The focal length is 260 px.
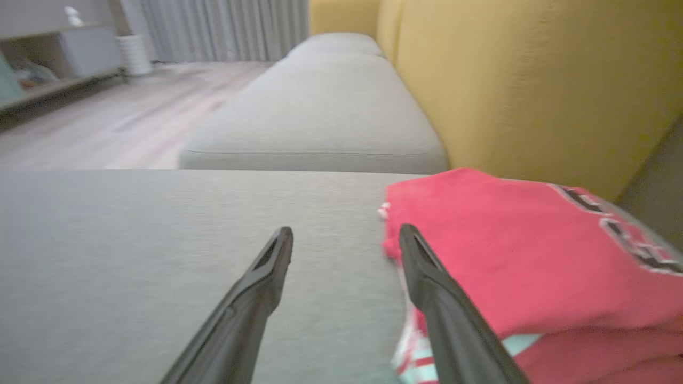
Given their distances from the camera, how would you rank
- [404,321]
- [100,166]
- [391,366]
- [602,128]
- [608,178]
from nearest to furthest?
[391,366], [404,321], [602,128], [608,178], [100,166]

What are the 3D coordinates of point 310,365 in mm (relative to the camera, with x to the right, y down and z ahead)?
(-19, 90, 155)

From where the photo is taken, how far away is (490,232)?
0.18 meters

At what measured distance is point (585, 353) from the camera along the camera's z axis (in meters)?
0.14

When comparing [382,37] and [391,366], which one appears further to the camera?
[382,37]

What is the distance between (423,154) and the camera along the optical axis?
19.68 inches

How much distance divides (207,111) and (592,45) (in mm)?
1902

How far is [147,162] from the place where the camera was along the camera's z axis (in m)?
1.16

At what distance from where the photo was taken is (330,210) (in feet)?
0.90

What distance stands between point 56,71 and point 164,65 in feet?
4.47

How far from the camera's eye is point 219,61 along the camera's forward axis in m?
3.20

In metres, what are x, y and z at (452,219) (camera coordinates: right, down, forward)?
(0.081, 0.004, 0.193)

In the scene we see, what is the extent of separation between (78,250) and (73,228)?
4.3cm

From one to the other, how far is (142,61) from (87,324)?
11.284 feet

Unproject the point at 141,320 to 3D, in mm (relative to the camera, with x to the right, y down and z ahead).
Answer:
(-136, 72, 174)

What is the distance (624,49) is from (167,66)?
391.6 centimetres

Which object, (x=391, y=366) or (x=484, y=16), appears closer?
(x=391, y=366)

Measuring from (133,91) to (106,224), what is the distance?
2.65 m

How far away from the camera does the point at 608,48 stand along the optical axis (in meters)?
0.32

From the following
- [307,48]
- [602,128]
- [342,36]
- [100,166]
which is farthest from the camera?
[342,36]

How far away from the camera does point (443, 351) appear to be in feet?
0.22

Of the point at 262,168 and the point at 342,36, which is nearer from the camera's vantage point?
the point at 262,168

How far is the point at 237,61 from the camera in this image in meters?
3.20
